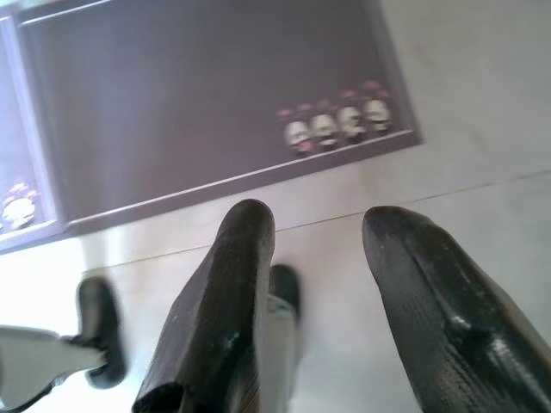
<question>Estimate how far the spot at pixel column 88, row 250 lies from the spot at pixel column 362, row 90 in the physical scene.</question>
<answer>58.0 cm</answer>
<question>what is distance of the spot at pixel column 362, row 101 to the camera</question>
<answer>61.4 cm</answer>
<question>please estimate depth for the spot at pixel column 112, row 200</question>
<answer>64.4 cm</answer>
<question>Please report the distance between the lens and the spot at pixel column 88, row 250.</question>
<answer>64.2 cm</answer>
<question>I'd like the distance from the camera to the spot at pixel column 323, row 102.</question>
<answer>62.0 cm</answer>
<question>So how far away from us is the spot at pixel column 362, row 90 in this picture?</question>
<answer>61.5 cm</answer>
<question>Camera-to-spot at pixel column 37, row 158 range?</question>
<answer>65.4 cm</answer>
